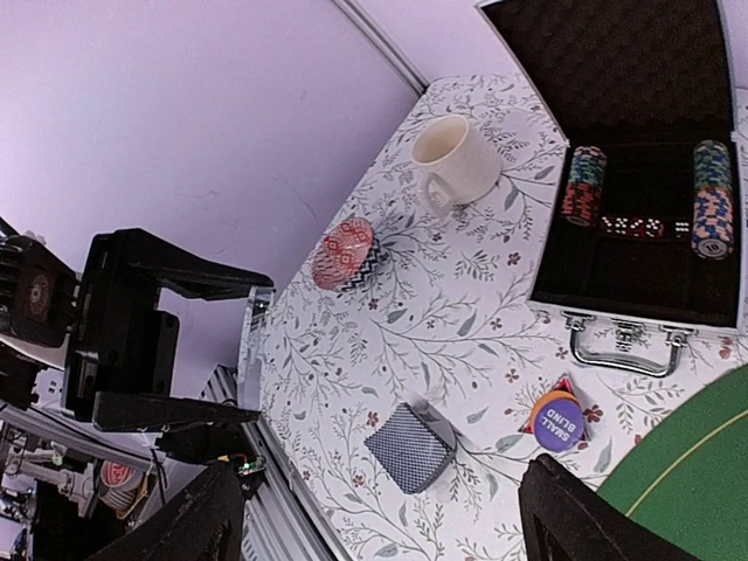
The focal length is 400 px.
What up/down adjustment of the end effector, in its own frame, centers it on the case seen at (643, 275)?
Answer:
Down 45 millimeters
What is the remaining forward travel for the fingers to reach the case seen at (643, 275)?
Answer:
224 millimeters
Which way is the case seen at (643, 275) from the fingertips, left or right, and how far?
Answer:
Right 250 millimeters
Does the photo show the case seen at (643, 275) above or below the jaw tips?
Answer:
Above
